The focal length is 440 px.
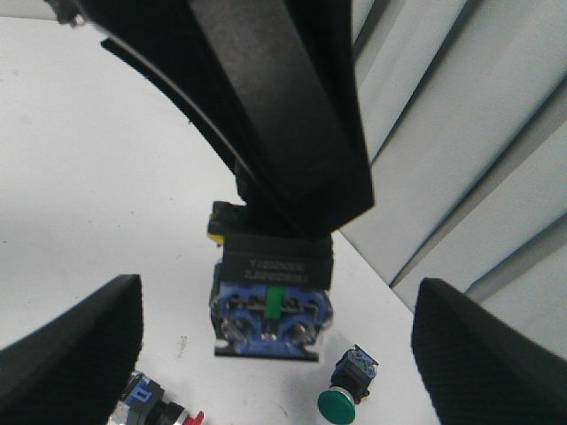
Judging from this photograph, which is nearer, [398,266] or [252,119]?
[252,119]

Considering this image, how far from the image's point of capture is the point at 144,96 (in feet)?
2.094

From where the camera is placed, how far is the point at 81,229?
448mm

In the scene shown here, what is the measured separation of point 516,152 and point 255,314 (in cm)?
40.5

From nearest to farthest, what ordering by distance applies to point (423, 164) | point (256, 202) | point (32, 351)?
point (32, 351) → point (256, 202) → point (423, 164)

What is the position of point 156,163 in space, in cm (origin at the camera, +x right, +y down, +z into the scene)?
(-15.8, -5.0, 55.7)

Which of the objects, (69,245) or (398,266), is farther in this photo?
(398,266)

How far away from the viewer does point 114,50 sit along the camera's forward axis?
0.109 meters

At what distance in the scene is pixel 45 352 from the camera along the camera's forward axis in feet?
0.245

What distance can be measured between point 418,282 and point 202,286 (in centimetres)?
28.6

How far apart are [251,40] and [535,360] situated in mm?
78

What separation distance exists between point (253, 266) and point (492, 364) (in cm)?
7.6

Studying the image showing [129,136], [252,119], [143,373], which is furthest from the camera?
[129,136]

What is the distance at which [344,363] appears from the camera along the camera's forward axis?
1.487ft

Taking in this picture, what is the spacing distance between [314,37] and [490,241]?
0.464 meters

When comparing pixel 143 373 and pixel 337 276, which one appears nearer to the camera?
pixel 143 373

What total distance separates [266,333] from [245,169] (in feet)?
0.205

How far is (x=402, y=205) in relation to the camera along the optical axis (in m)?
0.563

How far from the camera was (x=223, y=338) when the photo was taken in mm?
150

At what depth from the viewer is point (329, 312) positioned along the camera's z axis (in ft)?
0.485

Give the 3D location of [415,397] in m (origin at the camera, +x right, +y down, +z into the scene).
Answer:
(0.153, 0.223, 0.502)

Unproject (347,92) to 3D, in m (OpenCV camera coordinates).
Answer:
(0.015, -0.024, 0.097)

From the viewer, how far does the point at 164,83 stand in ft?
0.361
